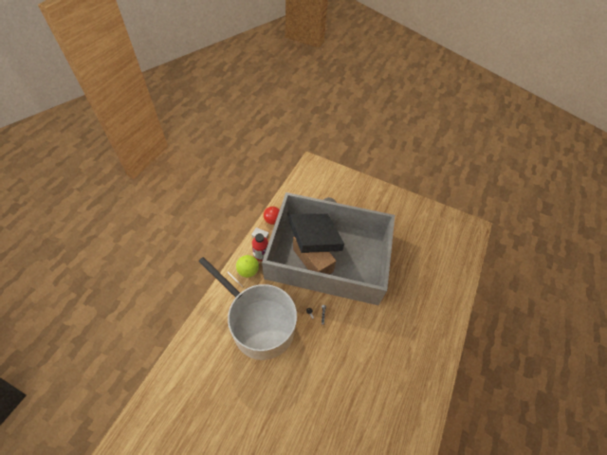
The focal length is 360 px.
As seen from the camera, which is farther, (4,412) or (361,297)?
(4,412)

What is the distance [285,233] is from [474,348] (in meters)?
1.416

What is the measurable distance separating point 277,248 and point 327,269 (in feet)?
0.697

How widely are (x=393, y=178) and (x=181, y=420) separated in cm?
222.2

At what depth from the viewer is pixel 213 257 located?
2.296 m

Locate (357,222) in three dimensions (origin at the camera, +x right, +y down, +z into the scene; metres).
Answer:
(0.200, -0.019, 1.345)

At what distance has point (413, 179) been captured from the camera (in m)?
2.752

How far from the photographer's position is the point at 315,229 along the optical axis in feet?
3.964

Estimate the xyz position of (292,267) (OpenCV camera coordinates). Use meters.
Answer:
(-0.035, 0.128, 1.141)

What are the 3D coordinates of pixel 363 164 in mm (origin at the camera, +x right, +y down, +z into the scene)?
(471, -494, 2817)

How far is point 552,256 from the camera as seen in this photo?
242.0 cm

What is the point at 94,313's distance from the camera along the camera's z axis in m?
2.058

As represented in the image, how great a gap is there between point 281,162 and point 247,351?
1.948 metres

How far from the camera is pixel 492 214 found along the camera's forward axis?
2.597 meters

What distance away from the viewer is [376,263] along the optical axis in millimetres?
1297

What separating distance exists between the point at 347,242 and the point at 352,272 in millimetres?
126

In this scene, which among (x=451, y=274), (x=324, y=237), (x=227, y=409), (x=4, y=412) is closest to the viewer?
(x=227, y=409)

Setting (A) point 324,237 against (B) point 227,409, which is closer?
(B) point 227,409

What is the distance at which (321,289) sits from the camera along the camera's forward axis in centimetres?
120.8

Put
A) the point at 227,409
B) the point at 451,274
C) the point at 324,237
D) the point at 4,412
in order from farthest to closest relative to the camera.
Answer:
the point at 4,412, the point at 451,274, the point at 324,237, the point at 227,409

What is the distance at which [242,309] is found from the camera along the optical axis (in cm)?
116.8

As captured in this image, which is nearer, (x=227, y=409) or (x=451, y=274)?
(x=227, y=409)

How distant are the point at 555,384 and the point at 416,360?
139.3cm
